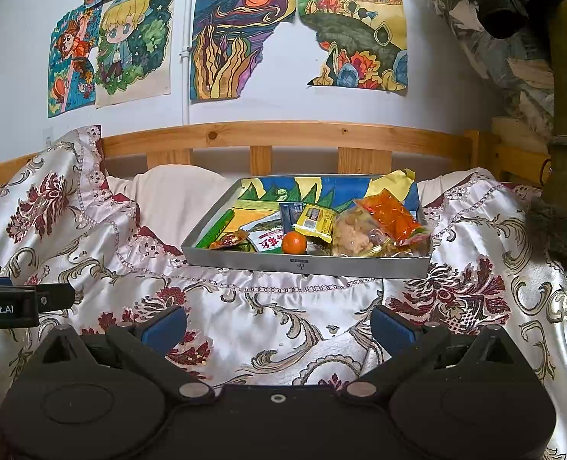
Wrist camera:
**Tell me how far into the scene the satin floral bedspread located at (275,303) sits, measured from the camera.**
Roughly 32.1 cm from the viewpoint.

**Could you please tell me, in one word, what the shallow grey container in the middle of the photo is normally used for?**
Holding

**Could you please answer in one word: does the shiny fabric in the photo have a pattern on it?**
Yes

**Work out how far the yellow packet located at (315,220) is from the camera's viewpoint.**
I'd say 40.9 cm.

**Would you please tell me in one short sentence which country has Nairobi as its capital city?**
Nairobi is the capital city of Kenya.

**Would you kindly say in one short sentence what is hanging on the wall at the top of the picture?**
Colourful drawings are hanging on the wall.

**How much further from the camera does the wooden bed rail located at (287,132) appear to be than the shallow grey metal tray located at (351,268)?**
Roughly 22.1 cm.

